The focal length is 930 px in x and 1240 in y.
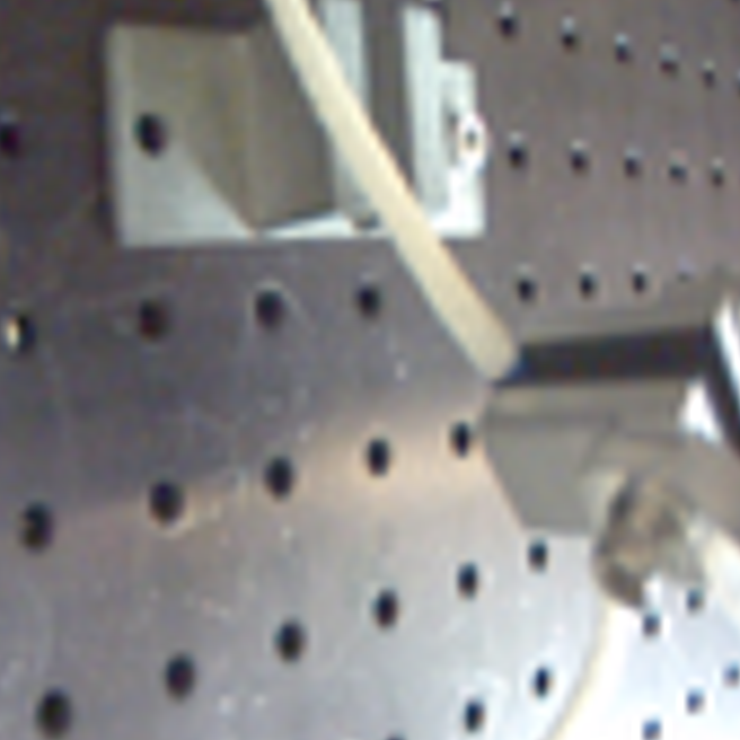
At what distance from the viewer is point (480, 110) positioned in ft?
0.69

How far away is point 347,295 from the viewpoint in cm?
18.7

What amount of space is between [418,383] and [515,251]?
39mm

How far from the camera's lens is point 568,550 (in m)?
0.23

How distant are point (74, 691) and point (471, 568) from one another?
0.10 metres

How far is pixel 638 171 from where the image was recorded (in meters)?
0.25

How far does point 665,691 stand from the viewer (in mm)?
260

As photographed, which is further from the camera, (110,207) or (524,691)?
(524,691)

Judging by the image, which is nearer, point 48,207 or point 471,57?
point 48,207

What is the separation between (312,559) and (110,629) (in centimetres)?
4.4

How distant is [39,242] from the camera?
147 mm

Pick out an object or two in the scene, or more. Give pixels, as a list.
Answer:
- cable (321, 48)

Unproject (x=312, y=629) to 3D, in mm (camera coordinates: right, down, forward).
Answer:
(-11, 39, 182)

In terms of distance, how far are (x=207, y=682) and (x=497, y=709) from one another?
3.13 inches

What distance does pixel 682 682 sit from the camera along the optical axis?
0.27m

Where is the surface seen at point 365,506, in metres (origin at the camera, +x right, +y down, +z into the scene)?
(-0.001, 0.021, 0.190)

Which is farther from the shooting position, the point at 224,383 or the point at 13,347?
the point at 224,383

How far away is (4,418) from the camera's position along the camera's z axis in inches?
5.64
